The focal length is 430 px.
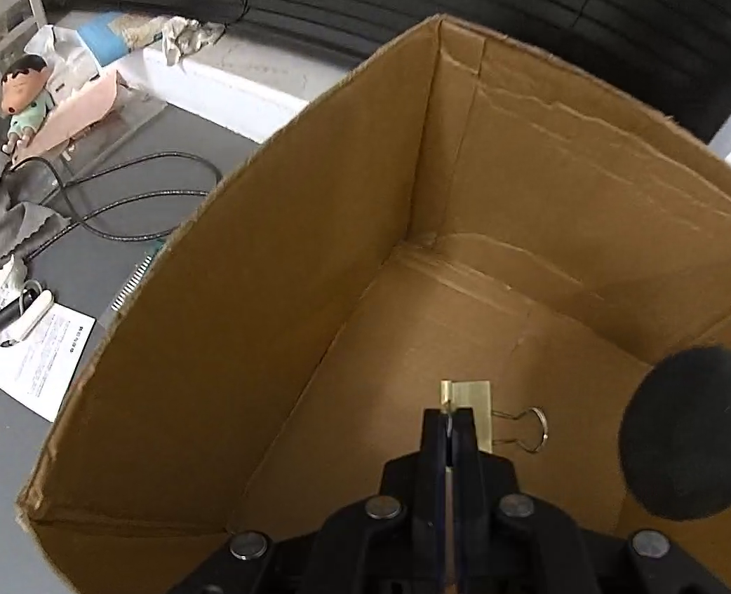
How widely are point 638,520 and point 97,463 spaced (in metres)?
0.323

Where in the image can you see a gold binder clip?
(474, 395)

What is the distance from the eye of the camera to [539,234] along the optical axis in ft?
0.963

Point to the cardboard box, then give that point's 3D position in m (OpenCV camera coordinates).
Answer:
(311, 294), at (-0.031, -0.001, 0.246)

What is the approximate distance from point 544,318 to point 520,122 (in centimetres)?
17.5

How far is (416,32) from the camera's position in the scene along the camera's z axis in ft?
0.628

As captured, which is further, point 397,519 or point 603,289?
point 603,289

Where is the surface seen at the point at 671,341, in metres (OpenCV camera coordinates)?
(0.243, 0.034, 0.282)

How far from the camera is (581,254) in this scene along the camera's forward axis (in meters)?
0.282

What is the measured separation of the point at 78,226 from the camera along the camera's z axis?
400mm

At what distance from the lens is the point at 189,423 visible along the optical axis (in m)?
0.174

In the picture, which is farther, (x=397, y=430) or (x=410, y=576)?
(x=397, y=430)

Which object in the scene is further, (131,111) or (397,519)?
(131,111)

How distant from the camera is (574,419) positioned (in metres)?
0.299

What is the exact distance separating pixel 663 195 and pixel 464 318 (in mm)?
184

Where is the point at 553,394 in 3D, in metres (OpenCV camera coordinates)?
(0.146, 0.077, 0.310)

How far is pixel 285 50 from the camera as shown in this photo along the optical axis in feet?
1.315

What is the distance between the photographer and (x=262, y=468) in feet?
0.944

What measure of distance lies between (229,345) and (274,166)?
0.078m
